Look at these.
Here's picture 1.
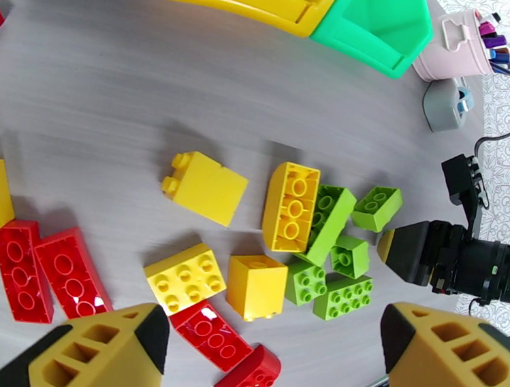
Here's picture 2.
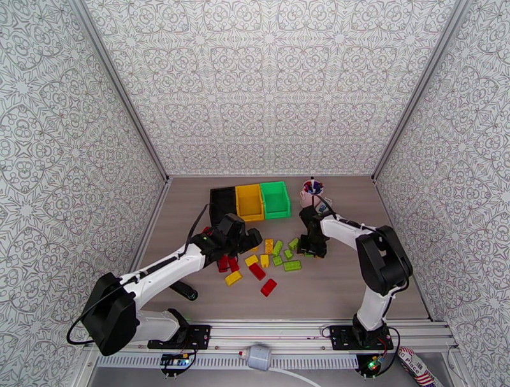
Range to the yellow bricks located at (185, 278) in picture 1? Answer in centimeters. It's roughly 17.5 cm from the lens.
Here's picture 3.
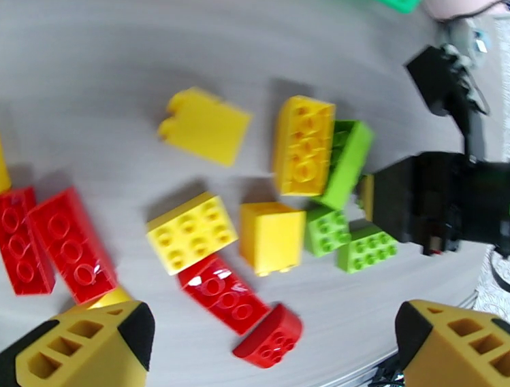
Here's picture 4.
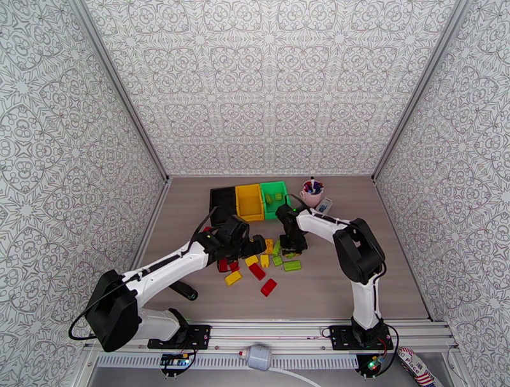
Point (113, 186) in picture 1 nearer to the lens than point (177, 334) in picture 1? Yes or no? Yes.
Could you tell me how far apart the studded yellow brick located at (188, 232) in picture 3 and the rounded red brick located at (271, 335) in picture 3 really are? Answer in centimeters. About 11.2 cm apart.
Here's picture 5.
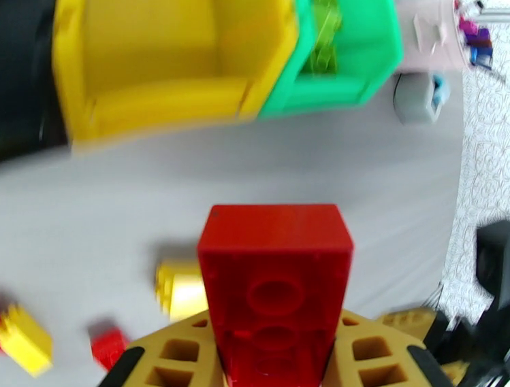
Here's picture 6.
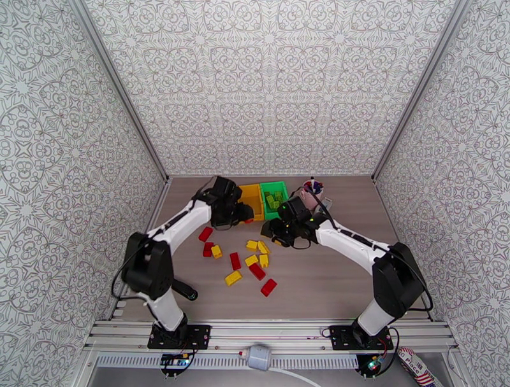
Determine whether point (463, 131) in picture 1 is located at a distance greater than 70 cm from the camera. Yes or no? No.
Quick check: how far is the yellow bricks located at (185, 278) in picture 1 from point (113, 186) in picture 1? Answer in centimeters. Close to 7.4 cm.
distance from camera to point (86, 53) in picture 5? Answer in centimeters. About 14.2 cm from the camera.
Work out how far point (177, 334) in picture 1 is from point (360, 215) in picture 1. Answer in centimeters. 19.3 cm or so.
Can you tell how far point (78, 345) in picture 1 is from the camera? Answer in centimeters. Roughly 5.9 cm from the viewpoint.
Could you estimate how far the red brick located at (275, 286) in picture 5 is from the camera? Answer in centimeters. 5.9 cm from the camera.
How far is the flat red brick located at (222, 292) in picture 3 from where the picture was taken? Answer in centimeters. Maybe 18.1 cm.
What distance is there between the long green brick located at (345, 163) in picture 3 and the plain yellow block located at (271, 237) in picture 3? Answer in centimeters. Roughly 7.4 cm in a straight line.
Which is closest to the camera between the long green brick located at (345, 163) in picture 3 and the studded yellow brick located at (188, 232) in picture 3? The closer one is the studded yellow brick.
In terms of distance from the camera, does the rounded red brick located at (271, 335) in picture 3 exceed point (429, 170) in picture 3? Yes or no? Yes.
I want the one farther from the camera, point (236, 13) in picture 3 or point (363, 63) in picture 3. point (363, 63) in picture 3
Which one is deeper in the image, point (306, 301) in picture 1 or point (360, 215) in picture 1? Point (360, 215) in picture 1, it's more distant.
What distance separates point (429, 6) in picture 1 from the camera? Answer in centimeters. It's 37.3 cm away.
